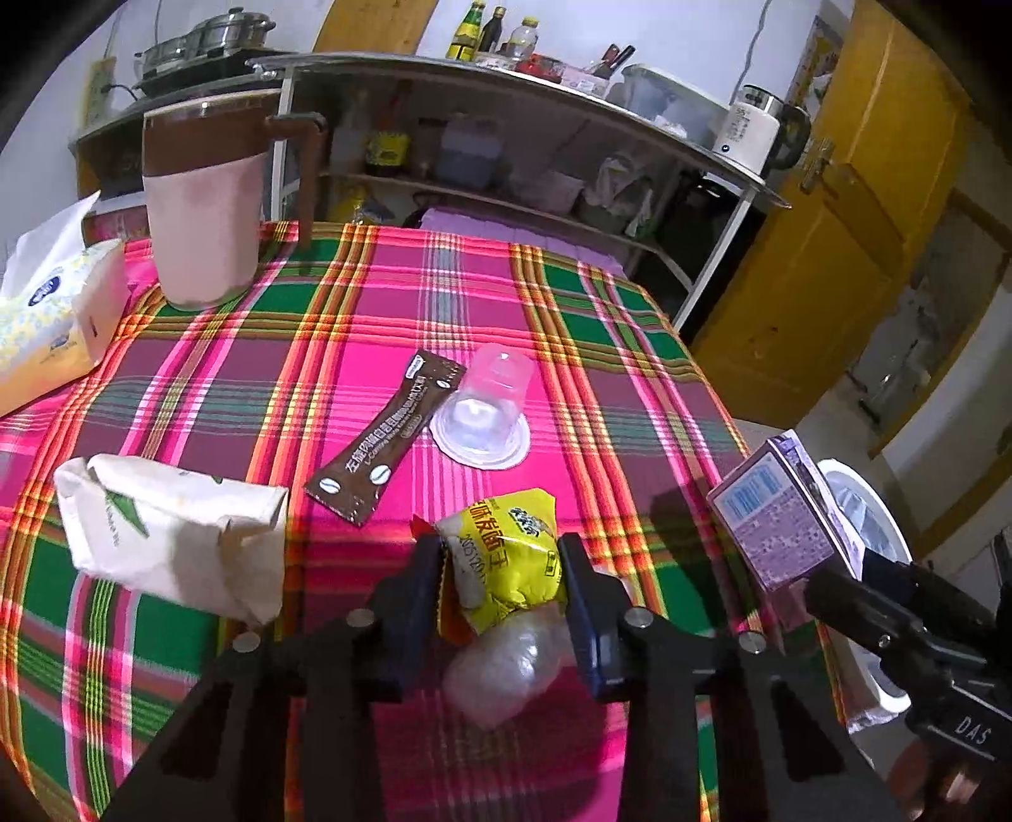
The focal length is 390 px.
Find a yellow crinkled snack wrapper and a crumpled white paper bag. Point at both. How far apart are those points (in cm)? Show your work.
Yellow crinkled snack wrapper: at (507, 557), depth: about 10.6 cm
Crumpled white paper bag: at (177, 538), depth: about 8.9 cm
Difference in the image plane: about 10.4 cm
Depth difference = 10.6 - 8.9 = 1.7 cm
Total distance = sqrt(difference in the image plane^2 + depth difference^2) = sqrt(10.4^2 + 1.7^2) = 10.5 cm
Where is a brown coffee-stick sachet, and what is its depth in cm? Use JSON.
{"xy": [386, 435], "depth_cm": 15.2}
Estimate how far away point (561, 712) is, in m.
0.108
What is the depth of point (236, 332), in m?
0.176
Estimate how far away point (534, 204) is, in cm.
89.9
